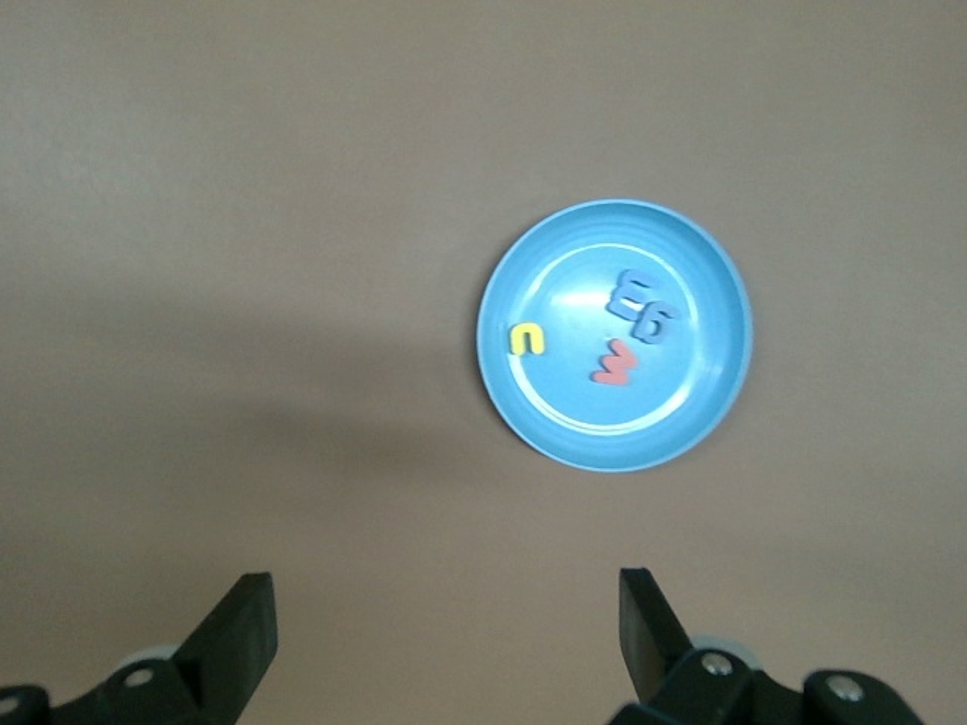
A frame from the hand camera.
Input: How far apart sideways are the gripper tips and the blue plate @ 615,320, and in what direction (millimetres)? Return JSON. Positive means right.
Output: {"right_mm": 109}
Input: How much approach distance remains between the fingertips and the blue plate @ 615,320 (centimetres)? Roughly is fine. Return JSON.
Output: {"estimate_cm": 28}
